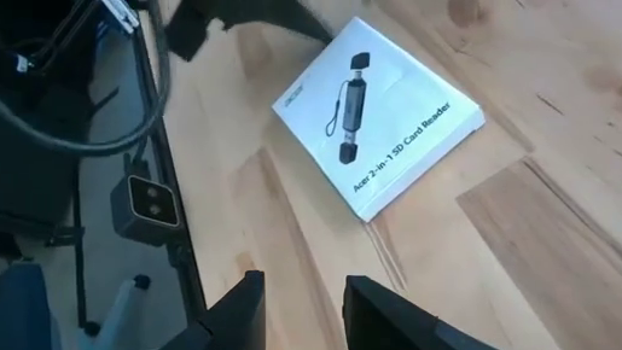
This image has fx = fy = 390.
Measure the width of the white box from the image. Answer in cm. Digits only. 8
